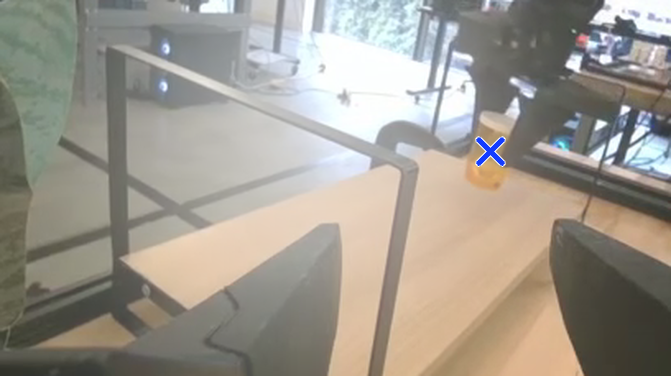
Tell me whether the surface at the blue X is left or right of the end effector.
Right

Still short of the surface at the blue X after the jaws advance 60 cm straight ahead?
No

